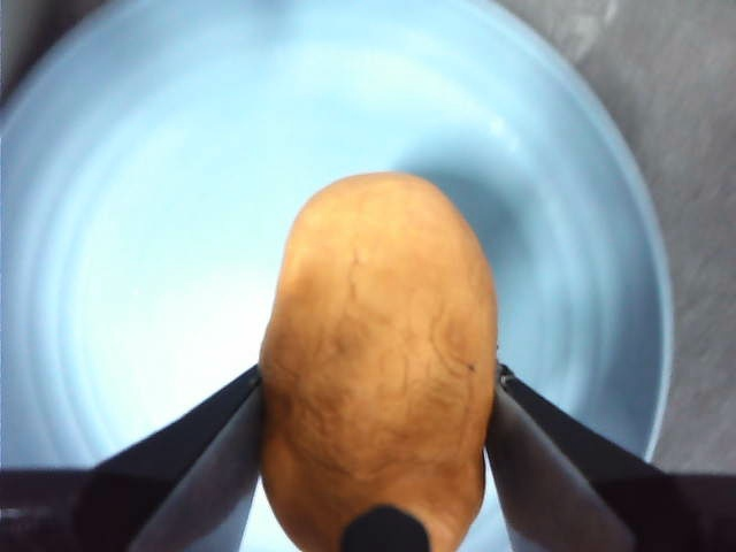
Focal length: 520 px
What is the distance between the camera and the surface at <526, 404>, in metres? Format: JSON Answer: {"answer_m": 0.106}
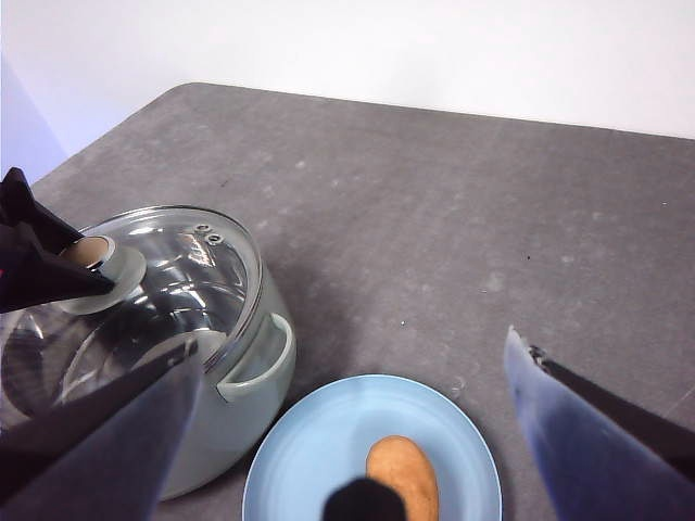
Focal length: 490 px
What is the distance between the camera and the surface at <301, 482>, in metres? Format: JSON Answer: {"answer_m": 0.413}
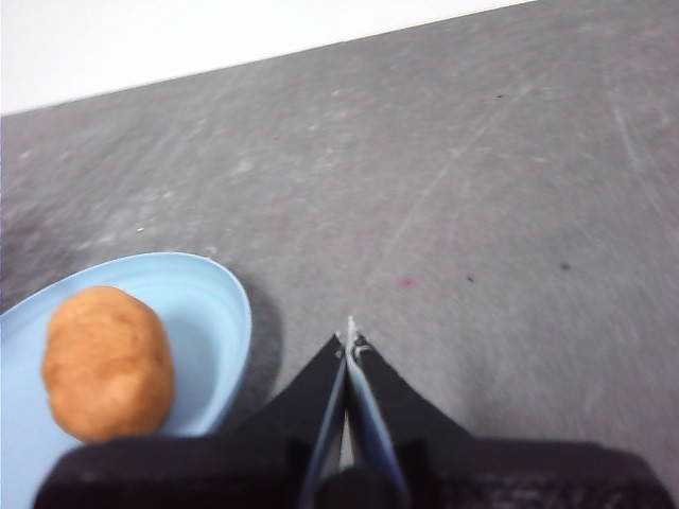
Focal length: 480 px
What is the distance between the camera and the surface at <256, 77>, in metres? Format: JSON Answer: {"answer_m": 0.661}
